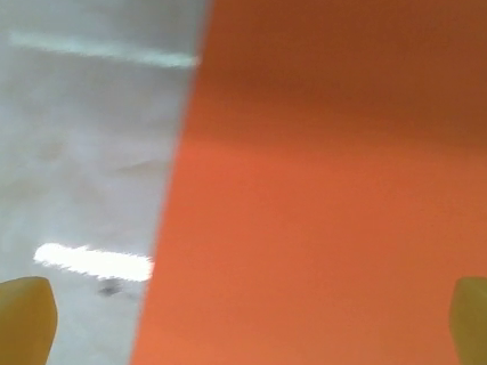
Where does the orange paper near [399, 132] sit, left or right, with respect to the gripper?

Right.

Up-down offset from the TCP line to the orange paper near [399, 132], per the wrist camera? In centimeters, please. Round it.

Up by 1 centimeter.

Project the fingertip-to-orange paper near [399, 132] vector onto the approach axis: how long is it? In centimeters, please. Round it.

6 centimeters.

